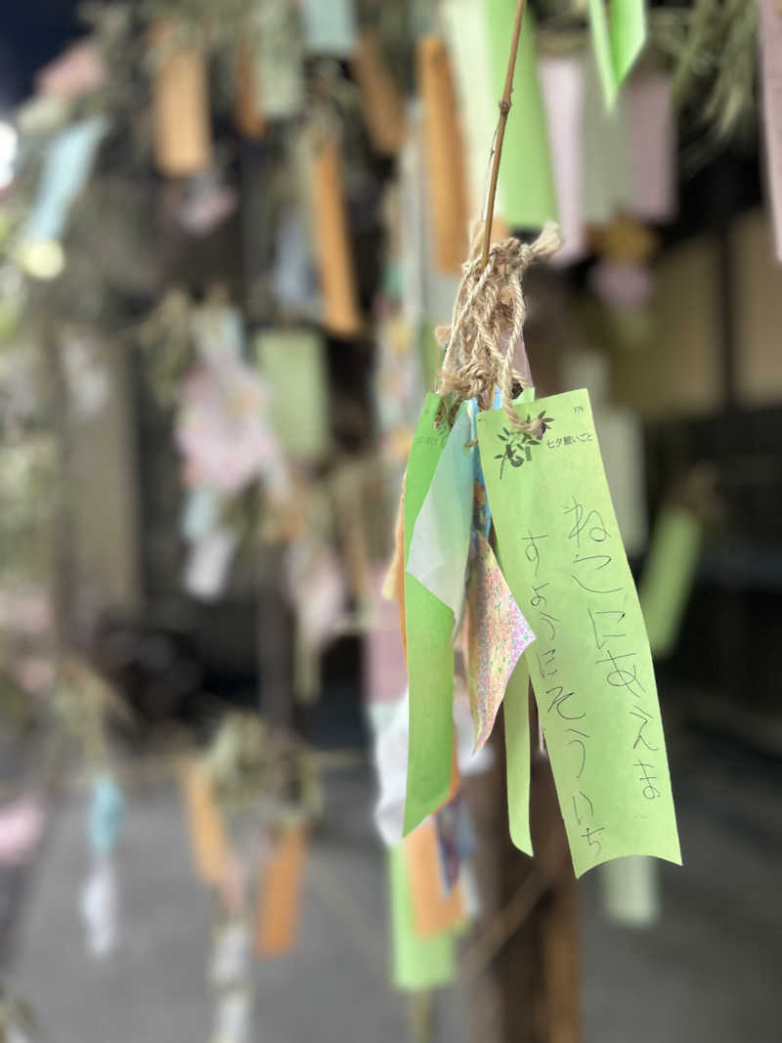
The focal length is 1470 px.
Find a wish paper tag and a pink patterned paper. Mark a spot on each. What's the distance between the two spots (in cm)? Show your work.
Wish paper tag: at (582, 632), depth ≈ 55.6 cm
Pink patterned paper: at (491, 638), depth ≈ 56.7 cm
Difference across the image ≈ 3.4 cm
Depth difference = 56.7 - 55.6 = 1.1 cm
Total distance = √(difference across the image² + depth difference²) = √(3.4² + 1.1²) = 3.6 cm
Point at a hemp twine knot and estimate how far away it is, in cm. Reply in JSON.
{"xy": [489, 323], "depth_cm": 56.6}
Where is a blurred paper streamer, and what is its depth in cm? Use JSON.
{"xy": [442, 155], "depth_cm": 96.3}
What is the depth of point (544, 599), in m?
0.561
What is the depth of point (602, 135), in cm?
109.4
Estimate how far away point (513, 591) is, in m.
0.565
